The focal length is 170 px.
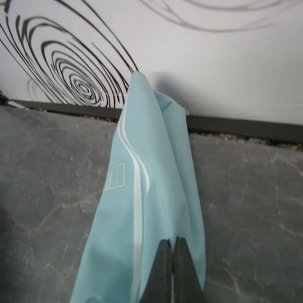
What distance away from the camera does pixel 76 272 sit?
0.18 meters

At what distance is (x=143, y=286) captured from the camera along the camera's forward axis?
0.390ft

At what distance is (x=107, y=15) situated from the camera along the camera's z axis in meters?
0.19

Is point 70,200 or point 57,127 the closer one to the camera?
point 70,200

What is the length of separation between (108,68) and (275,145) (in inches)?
9.39

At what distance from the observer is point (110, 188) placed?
0.590 ft

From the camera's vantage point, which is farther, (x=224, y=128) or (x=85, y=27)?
(x=85, y=27)

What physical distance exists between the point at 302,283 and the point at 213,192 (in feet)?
0.27

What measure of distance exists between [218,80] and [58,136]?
0.28m

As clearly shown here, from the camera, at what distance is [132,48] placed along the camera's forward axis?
0.677ft

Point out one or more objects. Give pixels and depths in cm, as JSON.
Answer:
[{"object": "back wall", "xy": [275, 66], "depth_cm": 13.6}]

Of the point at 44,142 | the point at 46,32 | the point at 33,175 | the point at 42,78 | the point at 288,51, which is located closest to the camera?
the point at 288,51

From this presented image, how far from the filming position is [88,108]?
0.37 meters

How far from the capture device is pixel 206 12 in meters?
0.14

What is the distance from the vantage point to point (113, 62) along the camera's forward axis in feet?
0.80

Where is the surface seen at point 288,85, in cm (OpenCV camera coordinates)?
(12.7, -5.7, 14.2)

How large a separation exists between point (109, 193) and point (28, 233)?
14.3cm

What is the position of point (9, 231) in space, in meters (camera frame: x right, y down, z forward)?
(-0.191, 0.103, 0.257)
